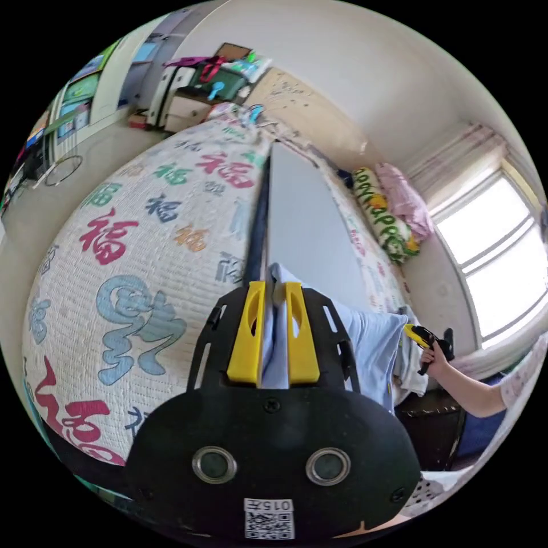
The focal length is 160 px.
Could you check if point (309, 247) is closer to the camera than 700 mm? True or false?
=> true
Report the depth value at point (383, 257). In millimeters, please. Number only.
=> 1158
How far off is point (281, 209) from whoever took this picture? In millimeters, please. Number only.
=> 503
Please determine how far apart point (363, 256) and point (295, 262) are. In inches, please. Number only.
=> 22.4
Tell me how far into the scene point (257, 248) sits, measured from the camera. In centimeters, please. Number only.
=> 38.1
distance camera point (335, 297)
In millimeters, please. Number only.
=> 460
